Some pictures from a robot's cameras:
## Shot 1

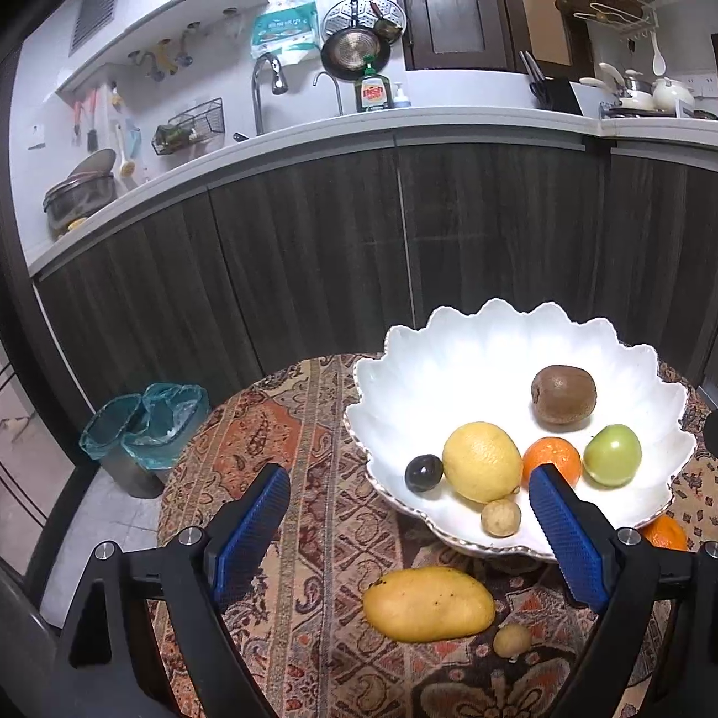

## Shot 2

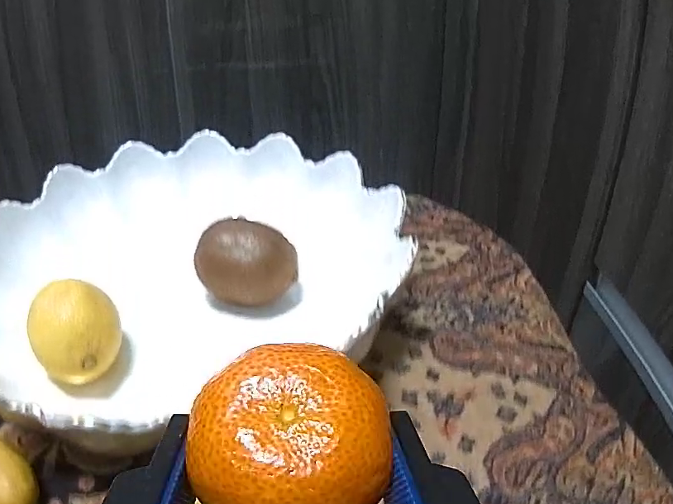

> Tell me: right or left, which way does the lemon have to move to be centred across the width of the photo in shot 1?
left
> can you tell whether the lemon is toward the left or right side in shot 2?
left
